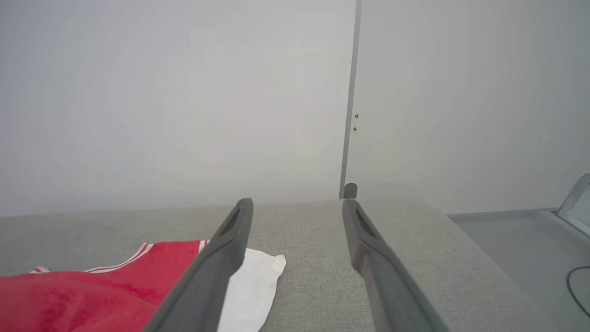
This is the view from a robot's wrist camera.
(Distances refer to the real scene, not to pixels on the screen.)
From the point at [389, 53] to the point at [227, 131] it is 0.45 m.
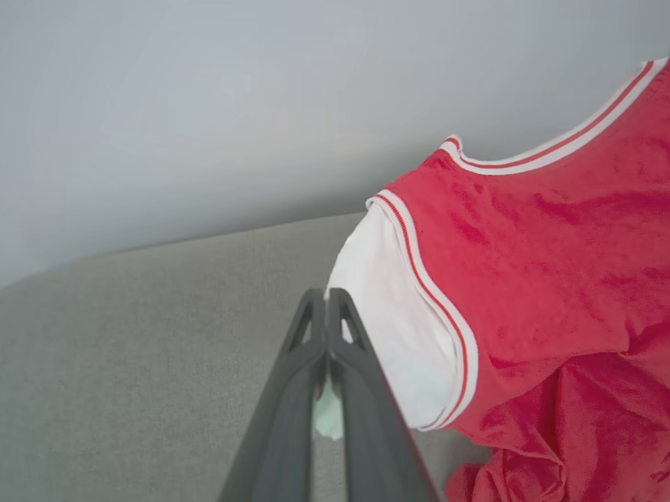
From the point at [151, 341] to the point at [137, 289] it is 0.06 m.
